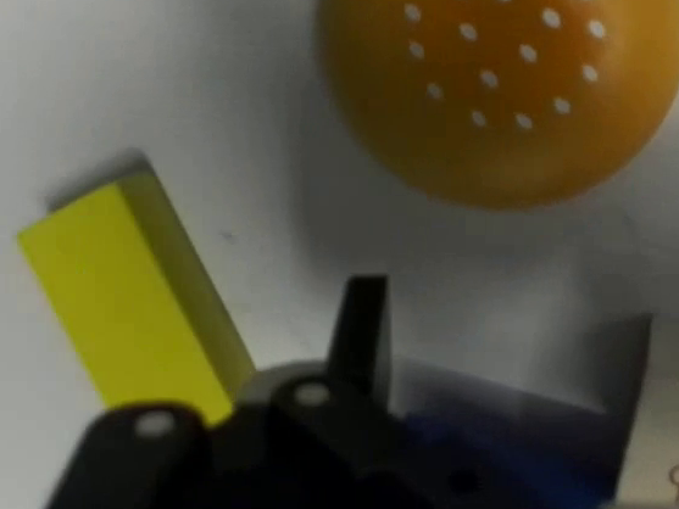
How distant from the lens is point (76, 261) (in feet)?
0.64

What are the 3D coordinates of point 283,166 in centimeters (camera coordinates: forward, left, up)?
(18.9, 1.1, 1.9)

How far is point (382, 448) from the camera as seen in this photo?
0.10m

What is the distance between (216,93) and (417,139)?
5.4 centimetres

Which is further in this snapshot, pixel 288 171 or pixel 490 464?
pixel 288 171

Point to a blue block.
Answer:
[506, 448]

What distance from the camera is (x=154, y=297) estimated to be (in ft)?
0.62

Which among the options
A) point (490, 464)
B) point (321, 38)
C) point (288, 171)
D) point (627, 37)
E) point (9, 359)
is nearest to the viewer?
point (490, 464)

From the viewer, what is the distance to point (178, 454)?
0.352ft

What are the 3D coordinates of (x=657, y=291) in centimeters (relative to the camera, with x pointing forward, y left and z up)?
(16.7, -6.1, -0.7)

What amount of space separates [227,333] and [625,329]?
8.5 centimetres

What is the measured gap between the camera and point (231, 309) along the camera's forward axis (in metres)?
0.20

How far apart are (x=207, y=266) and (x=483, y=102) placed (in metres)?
0.08

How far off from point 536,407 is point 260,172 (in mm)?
76

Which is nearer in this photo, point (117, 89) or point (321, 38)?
point (321, 38)

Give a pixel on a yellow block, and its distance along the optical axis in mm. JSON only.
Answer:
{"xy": [138, 305], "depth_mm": 192}

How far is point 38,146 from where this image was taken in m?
0.21

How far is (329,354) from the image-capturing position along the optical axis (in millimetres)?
130

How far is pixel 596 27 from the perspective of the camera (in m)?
0.13
